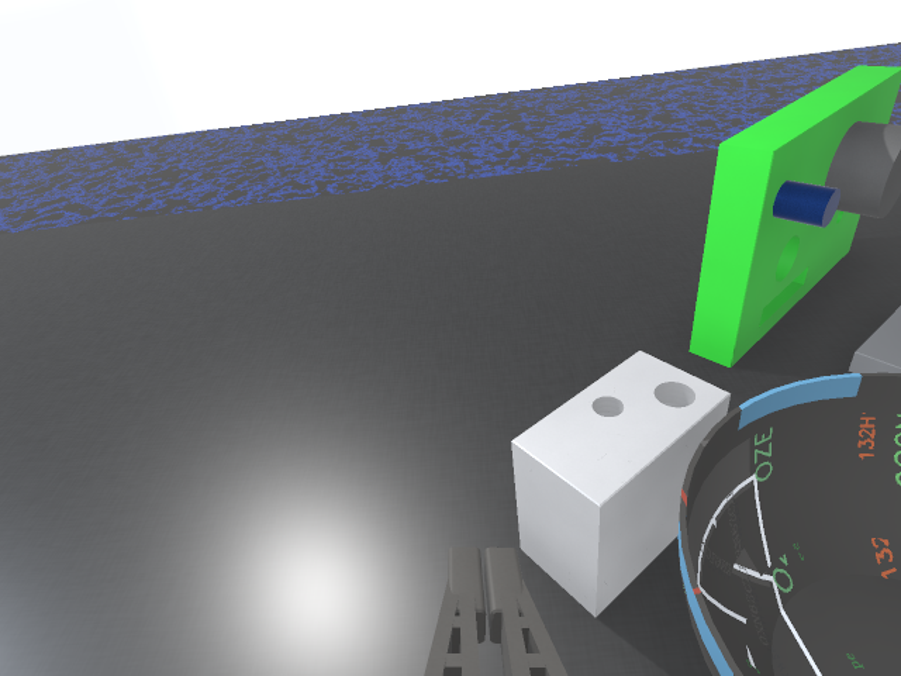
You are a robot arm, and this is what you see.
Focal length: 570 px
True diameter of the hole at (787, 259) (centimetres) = 2.9
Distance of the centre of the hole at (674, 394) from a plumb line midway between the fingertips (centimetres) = 11.5
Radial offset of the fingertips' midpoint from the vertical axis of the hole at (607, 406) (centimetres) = 9.5
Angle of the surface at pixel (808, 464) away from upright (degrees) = 26
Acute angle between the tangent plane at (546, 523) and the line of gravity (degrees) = 0
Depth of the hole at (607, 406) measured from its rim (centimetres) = 0.9
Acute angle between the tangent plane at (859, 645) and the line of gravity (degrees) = 90
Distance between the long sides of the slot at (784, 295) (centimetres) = 1.4
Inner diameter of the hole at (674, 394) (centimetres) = 1.6
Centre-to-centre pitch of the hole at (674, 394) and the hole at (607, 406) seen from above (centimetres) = 2.8
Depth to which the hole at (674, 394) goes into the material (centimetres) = 1.2
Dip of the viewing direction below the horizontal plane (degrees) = 34
